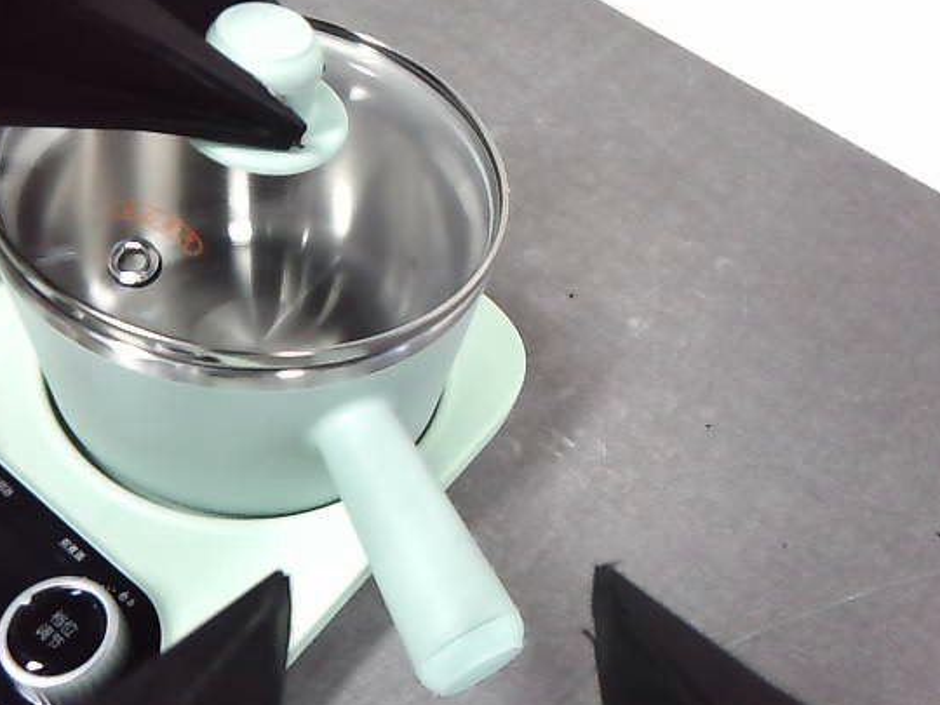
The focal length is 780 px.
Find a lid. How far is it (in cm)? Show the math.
Position in the image: (166, 251)
Edges: (32, 297), (491, 146)
Size in the image = sqrt((491 - 32)**2 + (297 - 146)**2) = 483 px
Physical size ~ 14.8 cm
Distance = focal length * physical size / size in the image = 780 * 14.8 / 483 = 23.9 cm
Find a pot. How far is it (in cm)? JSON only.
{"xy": [180, 375], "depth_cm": 20.2}
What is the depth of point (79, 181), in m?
0.25
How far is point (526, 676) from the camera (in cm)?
32.0
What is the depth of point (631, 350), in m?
0.43
